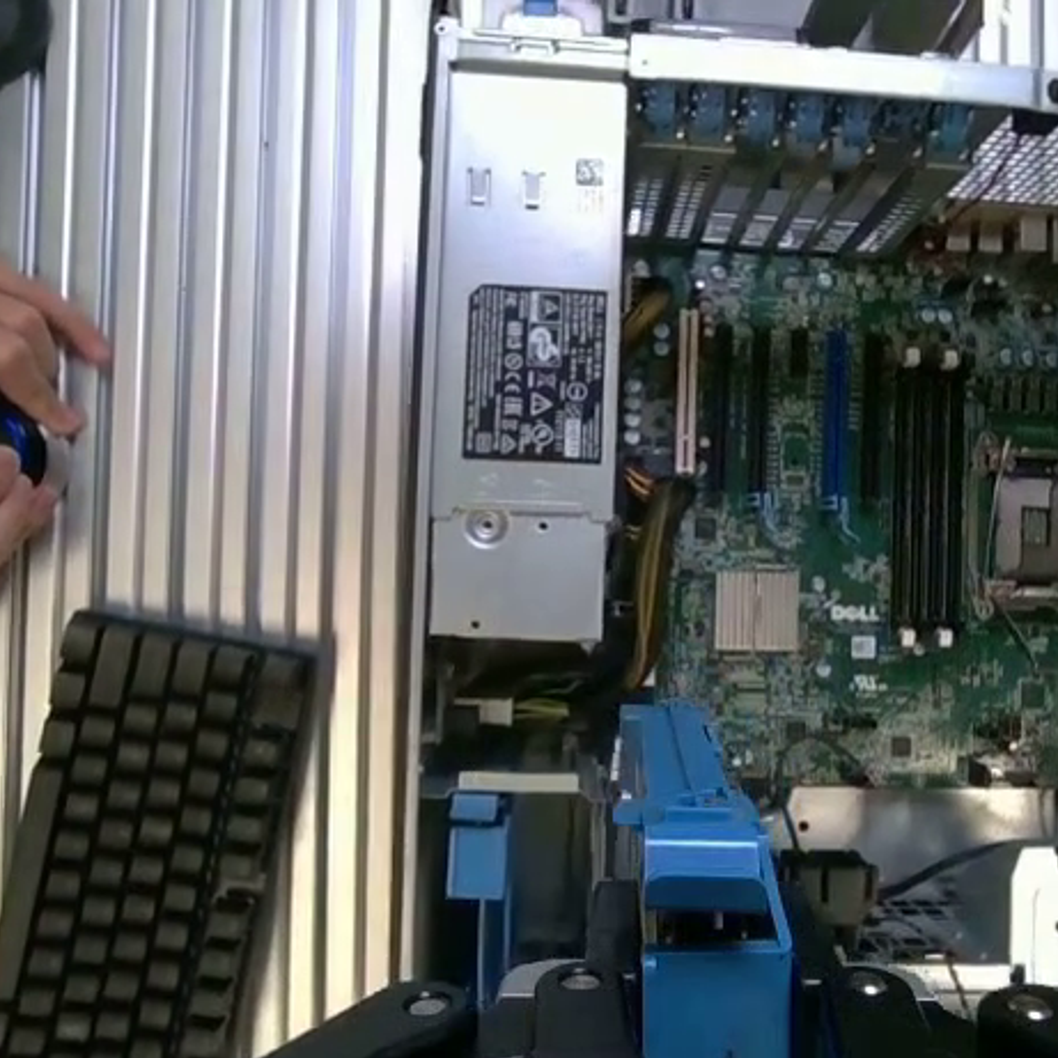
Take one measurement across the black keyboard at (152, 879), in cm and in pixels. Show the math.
Physical span ≈ 12.0 cm
Edge pixels: (15, 846), (261, 906)
Apparent span = √((261 - 15)² + (906 - 846)²) = 253 px
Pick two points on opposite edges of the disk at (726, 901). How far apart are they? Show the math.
Physical span ≈ 1.8 cm
Edge pixels: (642, 911), (781, 896)
Apparent span = √((781 - 642)² + (911 - 896)²) = 140 px
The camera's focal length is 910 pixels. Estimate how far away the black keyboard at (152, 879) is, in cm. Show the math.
Distance = focal length · physical span / apparent span = 910 · 12.0 / 253 = 43.2 cm
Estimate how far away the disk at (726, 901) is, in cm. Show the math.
Distance = focal length · physical span / apparent span = 910 · 1.8 / 140 = 11.7 cm
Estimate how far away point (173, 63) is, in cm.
48.8
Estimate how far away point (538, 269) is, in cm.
33.1
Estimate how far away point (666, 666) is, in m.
0.478
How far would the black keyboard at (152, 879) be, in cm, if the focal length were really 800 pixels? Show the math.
Distance = focal length · physical span / apparent span = 800 · 12.0 / 253 = 37.9 cm
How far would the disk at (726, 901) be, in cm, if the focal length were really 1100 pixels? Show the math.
Distance = focal length · physical span / apparent span = 1100 · 1.8 / 140 = 14.1 cm
